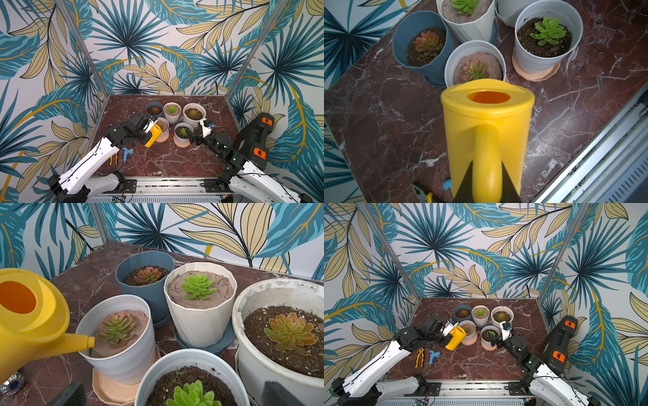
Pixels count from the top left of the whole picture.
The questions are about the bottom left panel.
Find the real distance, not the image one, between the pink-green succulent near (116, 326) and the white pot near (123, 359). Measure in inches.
2.3 in
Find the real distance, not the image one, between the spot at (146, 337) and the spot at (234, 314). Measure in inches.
5.4 in
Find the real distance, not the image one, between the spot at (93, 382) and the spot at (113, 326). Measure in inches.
4.7 in
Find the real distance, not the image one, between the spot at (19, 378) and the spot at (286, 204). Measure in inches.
28.0 in
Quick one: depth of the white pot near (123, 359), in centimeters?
30.2 cm
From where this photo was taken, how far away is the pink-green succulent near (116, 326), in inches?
13.2 in
